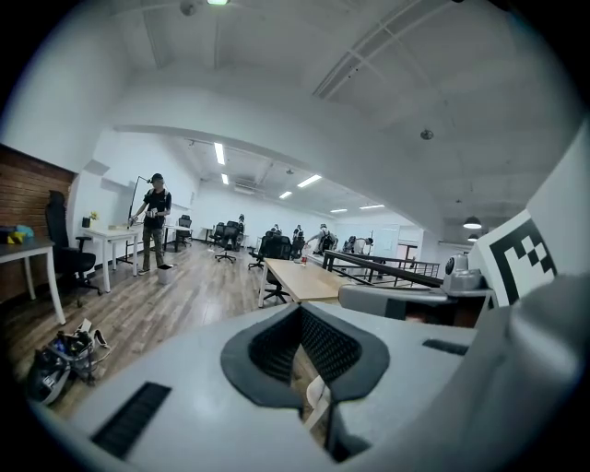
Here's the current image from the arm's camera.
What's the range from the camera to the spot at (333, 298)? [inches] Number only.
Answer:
39.4
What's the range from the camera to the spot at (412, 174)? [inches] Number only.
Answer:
106.7
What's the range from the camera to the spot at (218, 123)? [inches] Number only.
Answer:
51.5
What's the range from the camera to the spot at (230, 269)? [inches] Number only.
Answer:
135.4
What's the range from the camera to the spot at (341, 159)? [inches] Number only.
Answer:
79.8
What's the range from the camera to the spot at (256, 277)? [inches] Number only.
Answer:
128.0
